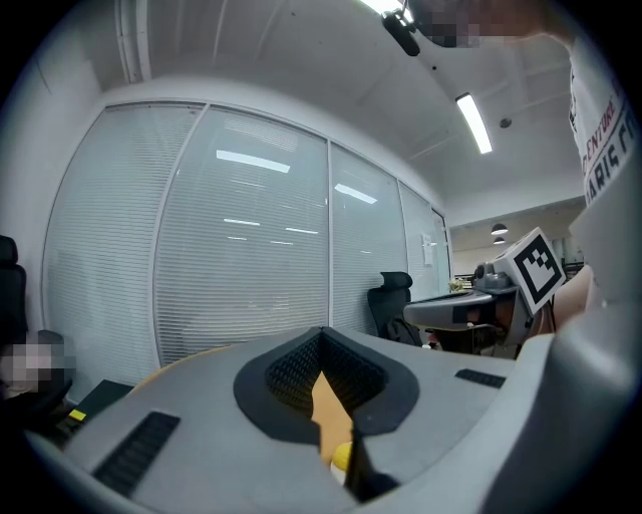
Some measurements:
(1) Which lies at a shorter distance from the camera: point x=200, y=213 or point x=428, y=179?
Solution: point x=200, y=213
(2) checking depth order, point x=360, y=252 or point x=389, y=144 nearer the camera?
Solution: point x=360, y=252
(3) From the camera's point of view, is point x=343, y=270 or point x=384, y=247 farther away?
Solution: point x=384, y=247
